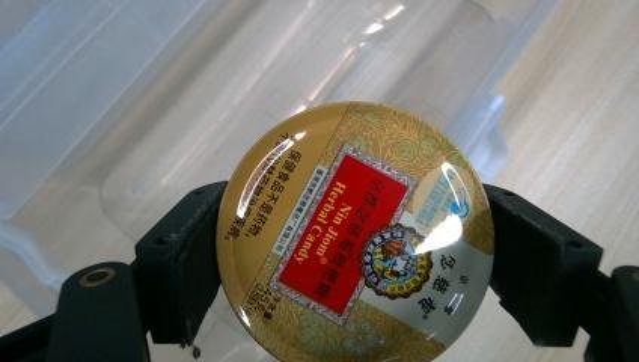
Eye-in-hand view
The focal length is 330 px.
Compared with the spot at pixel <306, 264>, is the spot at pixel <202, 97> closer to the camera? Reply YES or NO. NO
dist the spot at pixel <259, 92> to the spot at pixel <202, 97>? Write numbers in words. Four centimetres
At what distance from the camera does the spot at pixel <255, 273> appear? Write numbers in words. Eight centimetres
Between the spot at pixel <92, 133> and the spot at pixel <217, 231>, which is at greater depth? The spot at pixel <92, 133>
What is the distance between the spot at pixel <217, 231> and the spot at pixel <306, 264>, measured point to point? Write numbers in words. Two centimetres
